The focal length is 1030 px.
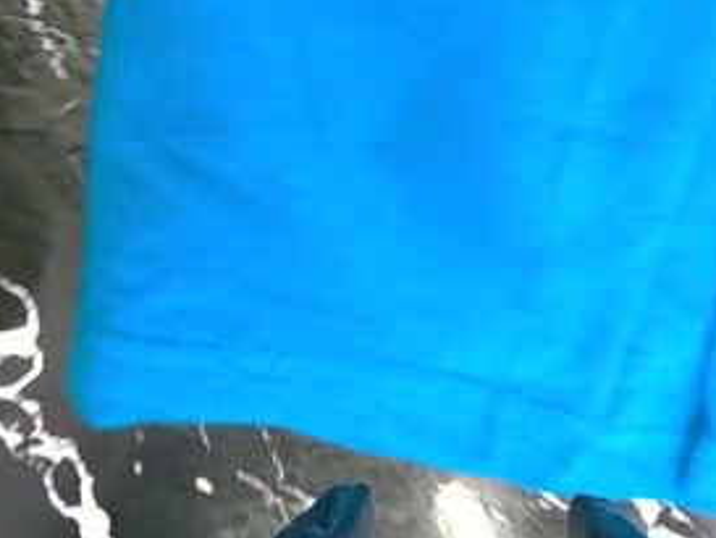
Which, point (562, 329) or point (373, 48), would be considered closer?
point (373, 48)

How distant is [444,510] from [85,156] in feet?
0.360

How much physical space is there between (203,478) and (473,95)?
0.358 ft

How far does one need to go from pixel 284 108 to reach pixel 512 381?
0.230ft

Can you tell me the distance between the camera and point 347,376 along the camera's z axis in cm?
20.3

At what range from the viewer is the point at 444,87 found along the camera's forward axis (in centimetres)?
18.2

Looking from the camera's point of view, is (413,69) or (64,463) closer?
(413,69)

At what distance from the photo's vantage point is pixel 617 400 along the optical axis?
206mm

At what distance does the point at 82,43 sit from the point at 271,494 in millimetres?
106

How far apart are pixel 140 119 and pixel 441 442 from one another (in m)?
0.087

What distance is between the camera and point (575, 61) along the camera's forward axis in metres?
0.179

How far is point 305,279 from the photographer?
19.5cm

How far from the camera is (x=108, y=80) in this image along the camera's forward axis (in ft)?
0.595

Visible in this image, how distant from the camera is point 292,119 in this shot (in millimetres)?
184

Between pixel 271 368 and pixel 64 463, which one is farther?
pixel 64 463

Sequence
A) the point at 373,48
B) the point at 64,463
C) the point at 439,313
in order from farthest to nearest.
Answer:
the point at 64,463
the point at 439,313
the point at 373,48

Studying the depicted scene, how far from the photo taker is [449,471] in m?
0.229

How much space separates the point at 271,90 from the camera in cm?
18.2

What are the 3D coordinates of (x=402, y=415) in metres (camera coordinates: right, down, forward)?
(0.009, 0.030, 0.208)

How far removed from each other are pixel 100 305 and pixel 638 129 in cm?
10.1

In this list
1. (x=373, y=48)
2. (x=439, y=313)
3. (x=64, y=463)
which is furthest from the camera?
(x=64, y=463)

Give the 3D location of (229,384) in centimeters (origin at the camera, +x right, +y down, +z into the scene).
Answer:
(-2.4, 2.2, 19.8)

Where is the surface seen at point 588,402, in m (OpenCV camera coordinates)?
(0.048, 0.028, 0.207)
